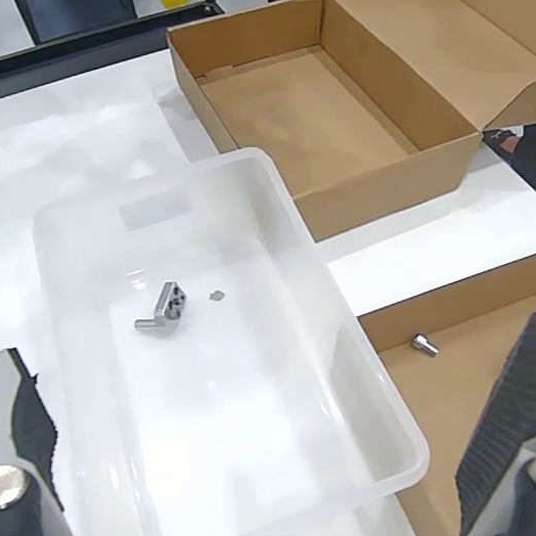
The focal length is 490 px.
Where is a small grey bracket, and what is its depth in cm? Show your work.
Position in the image: (170, 305)
Edges: (149, 330), (181, 290)
Size in pixels = sqrt((181 - 149)^2 + (330 - 290)^2) = 51 px
Physical size ≈ 4.4 cm
Depth = focal length * physical size / size in pixels = 490 * 4.4 / 51 = 42.3 cm
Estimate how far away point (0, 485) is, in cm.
7.9
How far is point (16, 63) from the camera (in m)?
0.964
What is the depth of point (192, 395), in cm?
40.1
